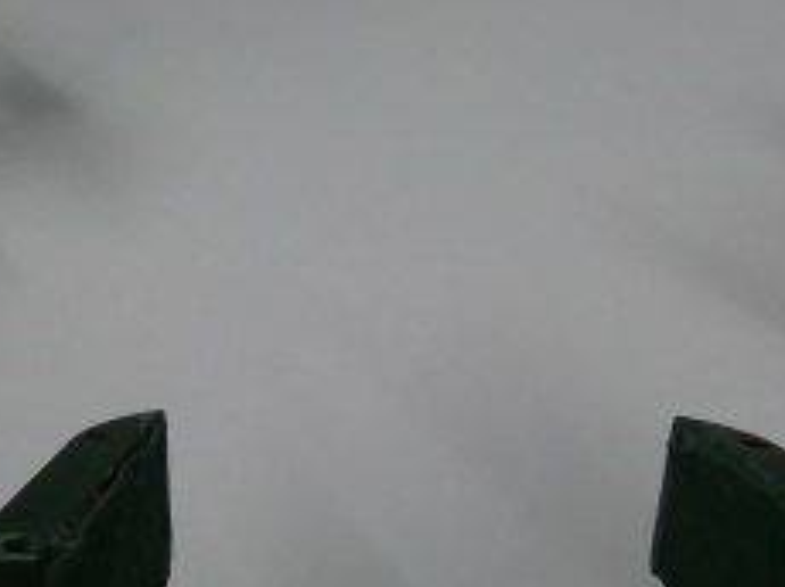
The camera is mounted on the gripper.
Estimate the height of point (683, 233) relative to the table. About 0.0 centimeters.
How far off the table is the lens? About 14.6 centimeters.
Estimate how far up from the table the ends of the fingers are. About 5.5 centimeters.
